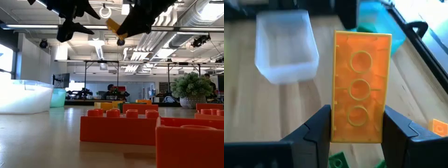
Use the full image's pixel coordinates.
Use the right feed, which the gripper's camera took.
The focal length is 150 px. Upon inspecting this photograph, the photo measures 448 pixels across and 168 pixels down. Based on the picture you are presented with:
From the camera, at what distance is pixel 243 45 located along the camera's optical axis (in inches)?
16.22

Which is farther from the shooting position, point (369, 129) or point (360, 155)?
point (360, 155)

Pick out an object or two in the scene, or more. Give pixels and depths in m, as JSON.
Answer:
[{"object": "orange-yellow brick", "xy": [362, 106], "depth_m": 0.088}]

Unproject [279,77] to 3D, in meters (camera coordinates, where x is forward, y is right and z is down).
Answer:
(0.334, -0.125, -0.014)

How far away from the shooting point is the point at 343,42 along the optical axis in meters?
0.087

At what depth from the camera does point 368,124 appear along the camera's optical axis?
89mm

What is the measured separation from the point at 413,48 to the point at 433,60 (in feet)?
0.232

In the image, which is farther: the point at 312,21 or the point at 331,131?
the point at 312,21

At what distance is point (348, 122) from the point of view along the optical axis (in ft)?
0.293

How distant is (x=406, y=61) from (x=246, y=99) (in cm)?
42.2

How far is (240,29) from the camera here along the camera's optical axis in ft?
1.466

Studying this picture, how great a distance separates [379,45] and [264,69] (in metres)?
0.271

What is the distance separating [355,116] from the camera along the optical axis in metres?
0.089

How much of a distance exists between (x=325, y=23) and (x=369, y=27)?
145 millimetres

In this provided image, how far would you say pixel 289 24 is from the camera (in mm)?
427

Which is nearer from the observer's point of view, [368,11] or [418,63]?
[418,63]

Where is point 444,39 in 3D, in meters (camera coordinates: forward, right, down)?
(2.048, 1.502, -0.610)

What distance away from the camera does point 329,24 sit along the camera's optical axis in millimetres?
497
